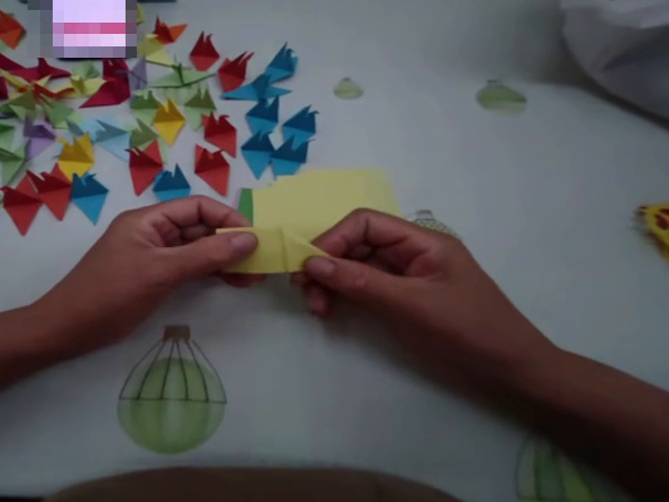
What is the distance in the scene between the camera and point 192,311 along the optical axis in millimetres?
257

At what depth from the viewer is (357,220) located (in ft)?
0.741

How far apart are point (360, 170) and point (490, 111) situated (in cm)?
14.8

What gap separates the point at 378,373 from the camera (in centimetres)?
28.6

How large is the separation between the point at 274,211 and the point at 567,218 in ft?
0.706

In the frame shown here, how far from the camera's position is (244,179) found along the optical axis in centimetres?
29.4

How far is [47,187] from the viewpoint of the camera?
24.5 cm

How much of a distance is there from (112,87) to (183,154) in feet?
0.368

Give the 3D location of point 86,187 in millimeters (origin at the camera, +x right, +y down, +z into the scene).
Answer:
(-176, -56, 246)

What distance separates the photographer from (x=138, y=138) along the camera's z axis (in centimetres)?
27.1

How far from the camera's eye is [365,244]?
23.7cm

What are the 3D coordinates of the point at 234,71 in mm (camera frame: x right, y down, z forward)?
(-81, -209, 310)

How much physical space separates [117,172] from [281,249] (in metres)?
0.165

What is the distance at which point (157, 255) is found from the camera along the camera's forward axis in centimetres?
18.1

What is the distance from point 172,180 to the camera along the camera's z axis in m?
0.261

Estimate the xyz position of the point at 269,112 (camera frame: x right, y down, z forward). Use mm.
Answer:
(-48, -152, 308)
